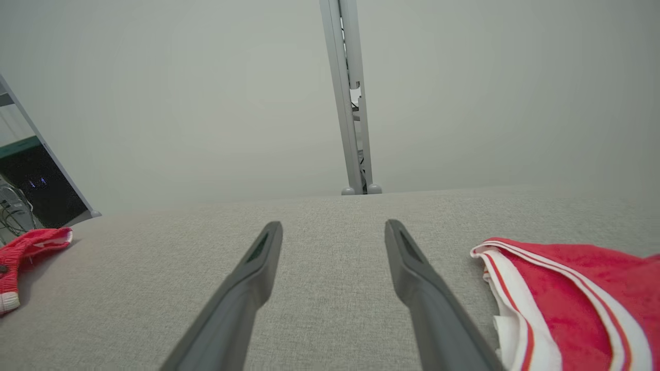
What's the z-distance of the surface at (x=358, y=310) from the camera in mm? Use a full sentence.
Looking through the camera, the surface at (x=358, y=310) is about 208mm away.
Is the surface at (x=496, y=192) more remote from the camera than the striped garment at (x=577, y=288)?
Yes
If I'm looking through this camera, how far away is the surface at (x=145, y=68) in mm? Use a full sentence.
The picture puts the surface at (x=145, y=68) at a depth of 621mm.
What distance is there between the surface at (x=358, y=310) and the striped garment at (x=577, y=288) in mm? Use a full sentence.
distance from the surface at (x=358, y=310) to the striped garment at (x=577, y=288) is roughly 155mm
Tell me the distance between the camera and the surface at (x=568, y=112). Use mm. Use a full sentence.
The surface at (x=568, y=112) has a depth from the camera of 521mm.
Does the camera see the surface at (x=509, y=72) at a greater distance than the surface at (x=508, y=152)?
No
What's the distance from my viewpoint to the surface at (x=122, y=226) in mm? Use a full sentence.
The surface at (x=122, y=226) lies at roughly 458mm from the camera.
